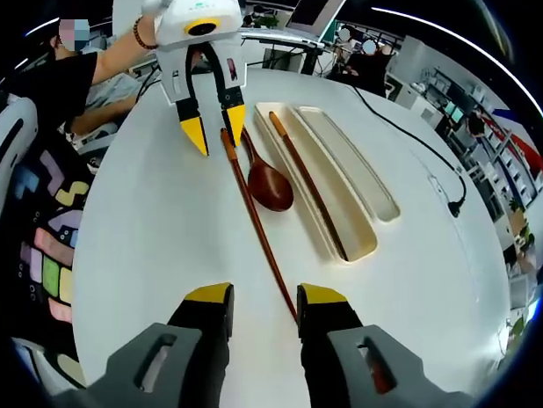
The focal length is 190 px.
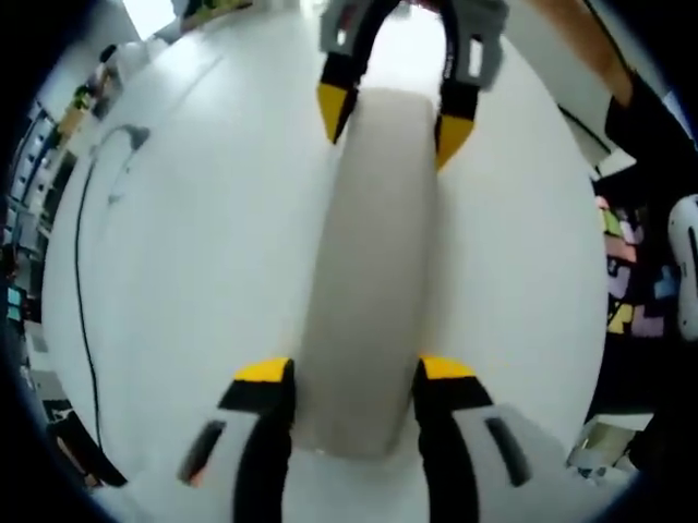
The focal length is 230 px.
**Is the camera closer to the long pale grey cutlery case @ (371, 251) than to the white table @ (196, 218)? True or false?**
True.

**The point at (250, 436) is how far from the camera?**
46 millimetres.

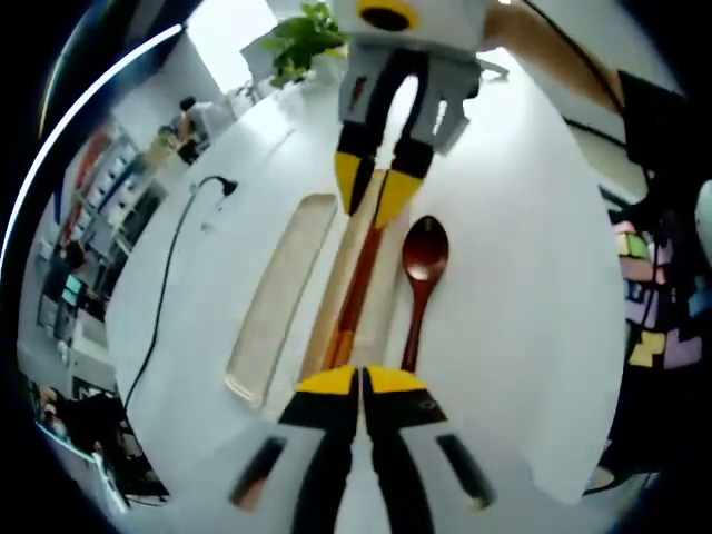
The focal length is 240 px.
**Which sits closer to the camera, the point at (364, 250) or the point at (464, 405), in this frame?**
The point at (464, 405).

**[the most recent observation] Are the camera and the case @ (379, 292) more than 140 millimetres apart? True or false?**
True.

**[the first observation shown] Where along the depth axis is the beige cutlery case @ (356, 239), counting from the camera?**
166 millimetres.

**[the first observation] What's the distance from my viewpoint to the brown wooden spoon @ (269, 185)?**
167 millimetres.

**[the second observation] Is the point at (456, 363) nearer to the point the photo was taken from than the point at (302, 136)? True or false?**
True.

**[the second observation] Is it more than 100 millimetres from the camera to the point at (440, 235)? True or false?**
True.

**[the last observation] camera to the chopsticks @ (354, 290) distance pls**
193 millimetres.

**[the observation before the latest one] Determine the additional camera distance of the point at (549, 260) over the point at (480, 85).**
48 millimetres.

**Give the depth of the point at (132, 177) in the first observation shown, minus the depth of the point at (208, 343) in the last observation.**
-55 millimetres.

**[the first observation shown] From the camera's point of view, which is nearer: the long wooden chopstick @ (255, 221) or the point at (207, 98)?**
The long wooden chopstick @ (255, 221).

